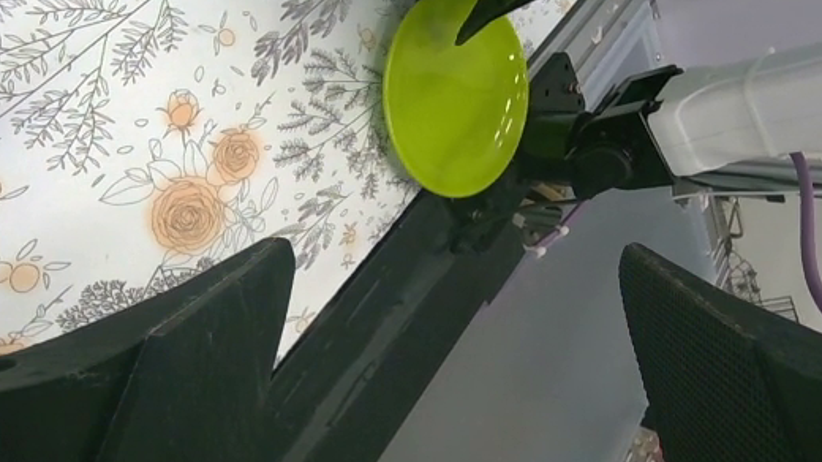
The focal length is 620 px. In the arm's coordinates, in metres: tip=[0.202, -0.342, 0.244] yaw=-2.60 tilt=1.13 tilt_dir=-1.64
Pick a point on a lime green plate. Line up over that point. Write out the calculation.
Lime green plate: pixel (457, 100)
Going straight down, the gripper lands at: (93, 201)
Offset right in the picture ≈ 0.248 m
Offset up in the picture ≈ 0.062 m
Picture right, in the arm's axes = (cos(yaw), sin(yaw)) = (cos(-2.60), sin(-2.60)) = (-0.857, -0.516)
Picture up, in the arm's axes = (-sin(yaw), cos(yaw)) = (0.516, -0.857)
Move = offset right × picture right + offset up × picture up = 0.248 × (-0.857, -0.516) + 0.062 × (0.516, -0.857) = (-0.181, -0.181) m
New position = tip + move = (0.202, -0.342) + (-0.181, -0.181) = (0.021, -0.523) m
Distance to move = √((-0.181)² + (-0.181)²) = 0.256 m
Already lined up (within 0.02 m)? 0.256 ≥ 0.02, so no
